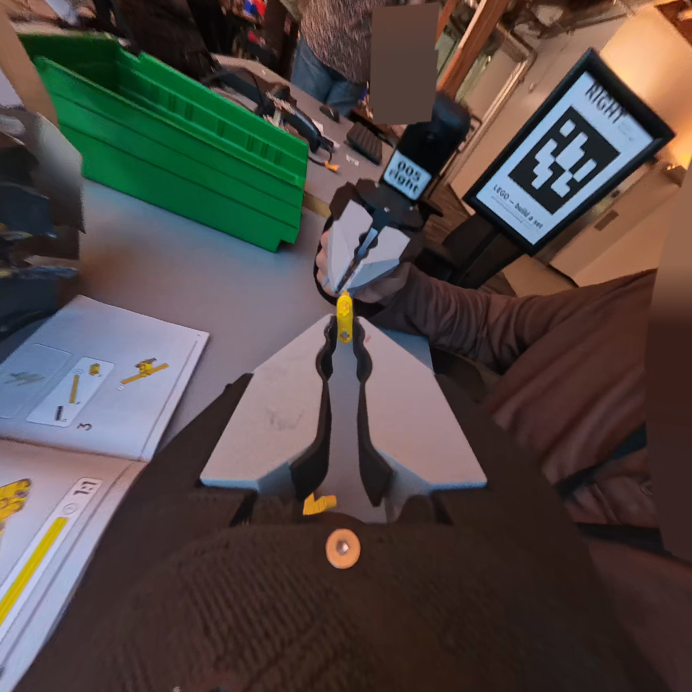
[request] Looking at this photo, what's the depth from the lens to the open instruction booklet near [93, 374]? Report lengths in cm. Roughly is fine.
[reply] The z-distance from the camera to the open instruction booklet near [93, 374] is 20 cm.
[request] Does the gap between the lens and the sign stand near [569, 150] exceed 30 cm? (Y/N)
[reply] Y.
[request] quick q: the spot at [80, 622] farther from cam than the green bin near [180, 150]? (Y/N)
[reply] N.
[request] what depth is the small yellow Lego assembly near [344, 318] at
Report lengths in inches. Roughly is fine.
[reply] Measured from the camera, the small yellow Lego assembly near [344, 318] is 5 in away.
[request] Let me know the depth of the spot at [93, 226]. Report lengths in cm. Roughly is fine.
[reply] The spot at [93, 226] has a depth from the camera of 29 cm.
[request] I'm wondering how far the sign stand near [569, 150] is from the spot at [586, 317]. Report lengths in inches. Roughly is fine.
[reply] As the crow flies, the spot at [586, 317] to the sign stand near [569, 150] is 21 in.
